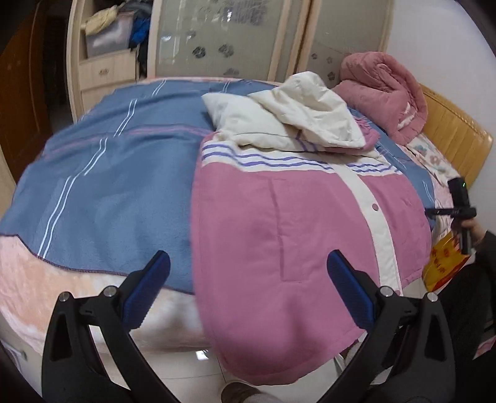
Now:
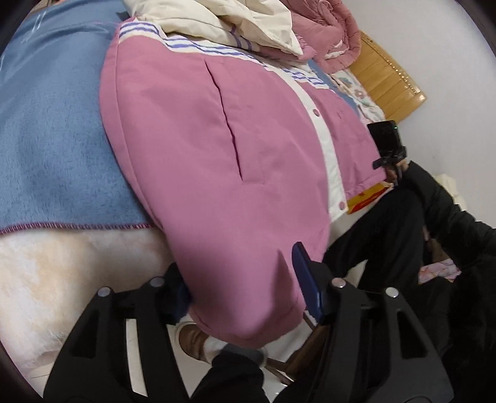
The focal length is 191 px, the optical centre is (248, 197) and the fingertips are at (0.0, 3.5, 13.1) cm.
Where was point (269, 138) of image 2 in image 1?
[314, 245]
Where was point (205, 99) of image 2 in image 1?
[263, 220]
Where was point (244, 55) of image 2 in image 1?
[307, 163]
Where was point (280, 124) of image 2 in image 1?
[328, 229]
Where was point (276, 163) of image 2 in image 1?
[316, 266]
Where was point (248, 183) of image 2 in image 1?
[286, 282]
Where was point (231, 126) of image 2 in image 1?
[281, 239]
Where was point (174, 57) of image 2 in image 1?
[245, 178]
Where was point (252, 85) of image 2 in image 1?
[307, 197]
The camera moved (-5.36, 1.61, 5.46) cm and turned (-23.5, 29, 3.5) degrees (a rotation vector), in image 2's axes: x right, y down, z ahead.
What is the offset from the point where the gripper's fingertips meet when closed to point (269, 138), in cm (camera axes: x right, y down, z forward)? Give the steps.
Same point in image 1: (314, 245)
Lens distortion: too large to triangulate
Depth by eye ≈ 15.8 cm
Right of the camera ≈ 1.9 cm
Down from the camera ≈ -5.0 cm
Offset = (right, down, depth) - fingertips = (1.9, -5.0, 15.8) - (0.0, 3.5, 13.1) = (1.9, -8.5, 2.7) cm
Would closing now pinch that exact spot? no
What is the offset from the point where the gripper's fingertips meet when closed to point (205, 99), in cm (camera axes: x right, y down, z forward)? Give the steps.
Same point in image 1: (263, 220)
Lens distortion: too large to triangulate
Depth by eye ≈ 12.3 cm
Right of the camera ≈ -3.1 cm
Down from the camera ≈ -7.1 cm
Offset = (right, down, depth) - fingertips = (-3.1, -7.1, 12.3) - (0.0, 3.5, 13.1) = (-3.1, -10.6, -0.8) cm
Would closing now pinch that exact spot? no
